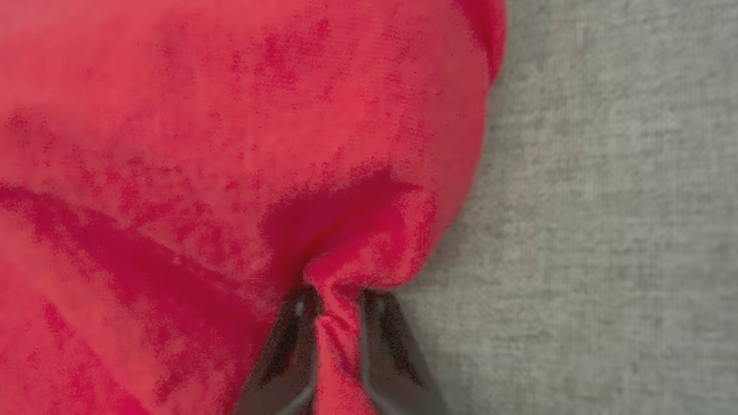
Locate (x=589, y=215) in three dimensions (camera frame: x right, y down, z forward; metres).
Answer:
(0.036, 0.002, 0.097)

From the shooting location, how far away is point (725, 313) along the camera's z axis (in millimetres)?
85

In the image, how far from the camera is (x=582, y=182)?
10.0 cm

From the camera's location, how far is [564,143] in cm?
10.4

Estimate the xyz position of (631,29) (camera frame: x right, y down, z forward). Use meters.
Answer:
(0.046, -0.031, 0.107)

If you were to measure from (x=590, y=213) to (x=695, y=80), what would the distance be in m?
0.028

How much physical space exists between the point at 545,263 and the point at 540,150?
21mm

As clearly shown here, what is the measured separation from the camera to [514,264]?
9.9 cm

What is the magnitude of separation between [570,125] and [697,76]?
0.067ft

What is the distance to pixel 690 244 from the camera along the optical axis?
90 mm

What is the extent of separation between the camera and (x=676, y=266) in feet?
0.294

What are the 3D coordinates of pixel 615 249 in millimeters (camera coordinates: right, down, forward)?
(39, 7, 94)

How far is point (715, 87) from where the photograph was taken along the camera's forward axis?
0.320 feet

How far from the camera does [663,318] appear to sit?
0.088 meters

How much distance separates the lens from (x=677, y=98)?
99mm
